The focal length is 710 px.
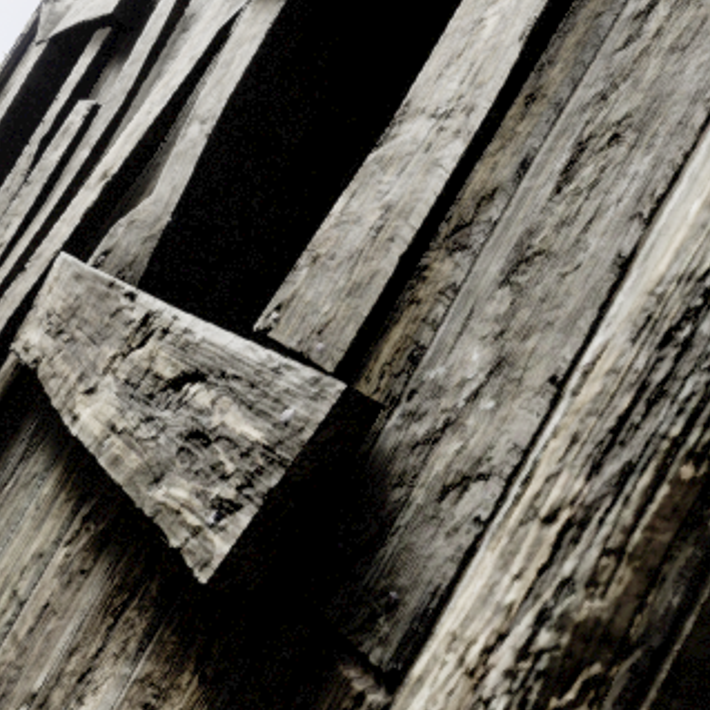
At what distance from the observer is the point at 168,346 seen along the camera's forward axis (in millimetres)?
1306

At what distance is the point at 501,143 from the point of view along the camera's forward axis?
43.1 inches

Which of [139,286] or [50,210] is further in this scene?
[50,210]

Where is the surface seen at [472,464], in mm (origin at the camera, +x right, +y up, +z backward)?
(142, -132, -824)

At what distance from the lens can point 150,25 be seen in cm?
272

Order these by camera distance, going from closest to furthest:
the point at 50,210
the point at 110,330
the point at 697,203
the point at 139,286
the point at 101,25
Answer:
the point at 697,203
the point at 110,330
the point at 139,286
the point at 50,210
the point at 101,25

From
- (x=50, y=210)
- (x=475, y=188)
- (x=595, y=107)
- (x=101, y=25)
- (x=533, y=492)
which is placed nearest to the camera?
(x=533, y=492)

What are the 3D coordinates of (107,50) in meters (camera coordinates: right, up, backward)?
(-0.95, 1.16, -3.07)

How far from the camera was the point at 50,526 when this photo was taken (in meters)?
1.53

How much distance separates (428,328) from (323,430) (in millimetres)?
207

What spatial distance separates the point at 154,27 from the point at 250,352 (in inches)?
76.2

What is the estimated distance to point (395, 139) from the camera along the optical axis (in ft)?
4.08

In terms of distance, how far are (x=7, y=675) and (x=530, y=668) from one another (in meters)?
1.18

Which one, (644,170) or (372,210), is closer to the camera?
(644,170)

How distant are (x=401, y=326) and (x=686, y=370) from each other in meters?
0.45

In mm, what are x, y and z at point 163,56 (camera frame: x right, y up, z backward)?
(-610, 948, -2552)

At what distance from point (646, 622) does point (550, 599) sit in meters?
0.09

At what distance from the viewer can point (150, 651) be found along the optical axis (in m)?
1.08

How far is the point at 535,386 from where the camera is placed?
0.82 metres

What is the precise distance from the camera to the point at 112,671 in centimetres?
112

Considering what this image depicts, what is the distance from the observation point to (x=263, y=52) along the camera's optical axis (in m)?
1.88

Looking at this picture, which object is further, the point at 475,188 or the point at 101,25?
the point at 101,25

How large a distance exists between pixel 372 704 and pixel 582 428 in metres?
0.38
